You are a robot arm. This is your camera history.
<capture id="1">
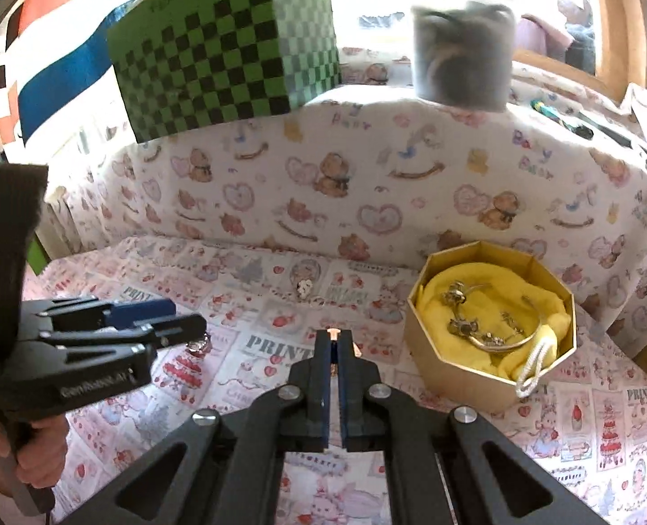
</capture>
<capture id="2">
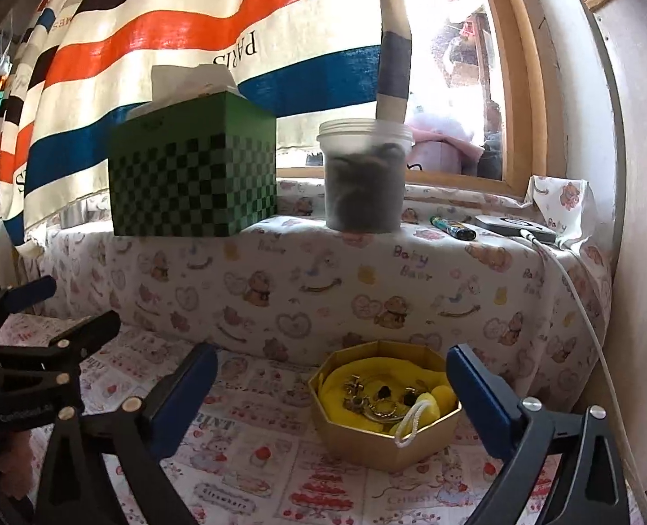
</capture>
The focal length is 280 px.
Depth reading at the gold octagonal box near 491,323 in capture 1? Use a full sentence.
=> The camera is separated from the gold octagonal box near 491,323 in capture 1 by 163 millimeters.
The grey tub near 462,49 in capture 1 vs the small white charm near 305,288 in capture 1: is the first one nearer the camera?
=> yes
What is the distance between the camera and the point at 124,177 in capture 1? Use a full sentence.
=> The distance from the camera to the point at 124,177 in capture 1 comes out to 279 millimeters.
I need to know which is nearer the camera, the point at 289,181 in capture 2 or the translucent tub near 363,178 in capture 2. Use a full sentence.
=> When the point at 289,181 in capture 2 and the translucent tub near 363,178 in capture 2 are compared by distance to the camera, the closer is the translucent tub near 363,178 in capture 2.
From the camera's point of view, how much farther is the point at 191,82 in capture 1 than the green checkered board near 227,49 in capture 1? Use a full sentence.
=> The point at 191,82 in capture 1 is more remote from the camera than the green checkered board near 227,49 in capture 1 by 22 millimeters.
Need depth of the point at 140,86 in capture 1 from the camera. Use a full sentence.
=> The depth at the point at 140,86 in capture 1 is 159 millimeters.
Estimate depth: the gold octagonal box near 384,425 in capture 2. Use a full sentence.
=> The z-distance from the camera to the gold octagonal box near 384,425 in capture 2 is 179 millimeters.
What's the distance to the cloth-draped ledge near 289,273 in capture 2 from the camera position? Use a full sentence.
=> Relative to the camera, the cloth-draped ledge near 289,273 in capture 2 sits at a depth of 255 millimeters.
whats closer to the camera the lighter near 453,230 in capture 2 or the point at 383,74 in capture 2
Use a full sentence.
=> Of the point at 383,74 in capture 2 and the lighter near 453,230 in capture 2, the one nearer the lens is the point at 383,74 in capture 2.
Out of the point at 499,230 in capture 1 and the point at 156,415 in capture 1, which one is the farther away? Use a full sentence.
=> Comparing the point at 499,230 in capture 1 with the point at 156,415 in capture 1, the object at greater depth is the point at 499,230 in capture 1.
